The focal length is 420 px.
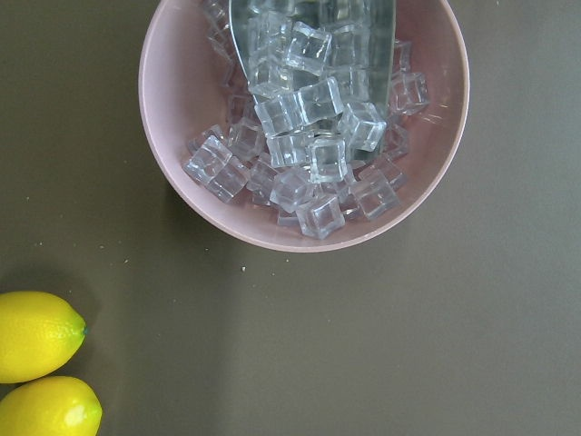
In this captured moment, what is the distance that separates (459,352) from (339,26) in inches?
11.02

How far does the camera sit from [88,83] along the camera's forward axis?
348 millimetres

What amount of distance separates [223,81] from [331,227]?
0.473 ft

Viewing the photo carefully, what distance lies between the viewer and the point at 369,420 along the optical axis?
36.3cm

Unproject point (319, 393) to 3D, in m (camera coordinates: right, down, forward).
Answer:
(0.024, 0.153, 0.362)

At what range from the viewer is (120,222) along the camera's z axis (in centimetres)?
35.4

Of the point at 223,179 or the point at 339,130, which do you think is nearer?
the point at 339,130

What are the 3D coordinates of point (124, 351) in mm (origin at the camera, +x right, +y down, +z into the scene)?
(-143, 115, 359)

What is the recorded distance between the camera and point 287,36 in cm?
26.0

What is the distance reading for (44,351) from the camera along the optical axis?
0.313 metres

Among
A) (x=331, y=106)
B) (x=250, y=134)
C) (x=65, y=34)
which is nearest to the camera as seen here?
(x=331, y=106)

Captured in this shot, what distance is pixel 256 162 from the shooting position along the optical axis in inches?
11.65

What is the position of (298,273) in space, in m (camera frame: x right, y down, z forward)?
(0.006, 0.049, 0.357)

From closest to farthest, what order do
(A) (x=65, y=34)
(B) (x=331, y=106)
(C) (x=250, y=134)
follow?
(B) (x=331, y=106) → (C) (x=250, y=134) → (A) (x=65, y=34)

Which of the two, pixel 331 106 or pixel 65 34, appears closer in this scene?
pixel 331 106

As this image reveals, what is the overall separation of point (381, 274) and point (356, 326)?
49mm

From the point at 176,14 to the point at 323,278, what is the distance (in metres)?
0.226

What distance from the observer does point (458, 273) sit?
1.172 ft

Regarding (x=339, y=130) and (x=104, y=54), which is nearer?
(x=339, y=130)

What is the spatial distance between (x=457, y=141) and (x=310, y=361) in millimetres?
218

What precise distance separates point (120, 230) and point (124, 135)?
7.9cm

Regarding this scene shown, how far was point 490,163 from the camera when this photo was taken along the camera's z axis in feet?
1.159

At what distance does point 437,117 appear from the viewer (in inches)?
11.20
